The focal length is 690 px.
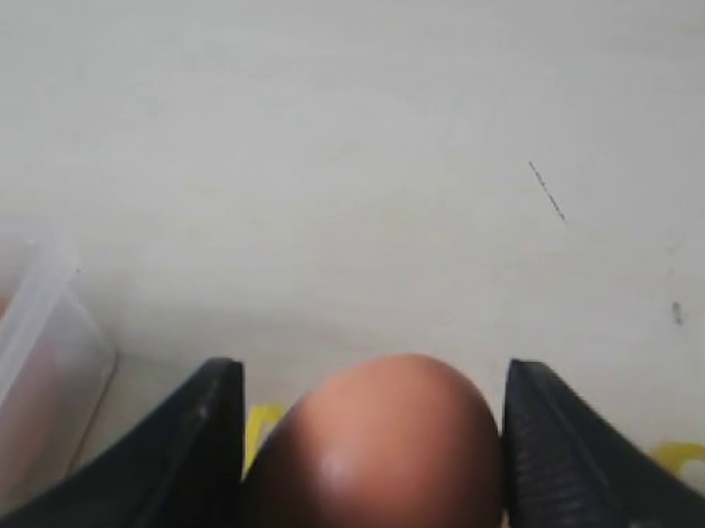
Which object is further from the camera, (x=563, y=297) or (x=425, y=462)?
(x=563, y=297)

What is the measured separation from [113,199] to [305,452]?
169 mm

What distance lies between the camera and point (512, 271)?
0.216 meters

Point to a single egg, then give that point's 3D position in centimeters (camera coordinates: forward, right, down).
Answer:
(377, 480), at (9.8, 0.3, 3.0)

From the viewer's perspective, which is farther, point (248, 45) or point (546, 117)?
point (248, 45)

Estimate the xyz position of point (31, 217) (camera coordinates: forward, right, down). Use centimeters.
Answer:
(24.4, -11.0, -1.6)

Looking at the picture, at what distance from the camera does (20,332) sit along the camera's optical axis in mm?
151

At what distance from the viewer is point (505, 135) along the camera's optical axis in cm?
24.5

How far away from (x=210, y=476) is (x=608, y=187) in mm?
177

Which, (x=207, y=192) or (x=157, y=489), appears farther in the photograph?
(x=207, y=192)

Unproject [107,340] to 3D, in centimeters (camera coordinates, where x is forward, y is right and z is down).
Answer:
(20.7, -7.1, 2.2)

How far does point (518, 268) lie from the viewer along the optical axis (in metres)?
0.217

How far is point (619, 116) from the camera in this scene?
24.6 centimetres

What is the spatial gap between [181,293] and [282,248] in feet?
0.114

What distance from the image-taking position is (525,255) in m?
0.219

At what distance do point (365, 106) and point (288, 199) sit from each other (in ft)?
0.165

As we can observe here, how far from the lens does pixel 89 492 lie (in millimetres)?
79

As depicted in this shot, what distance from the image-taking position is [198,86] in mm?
272
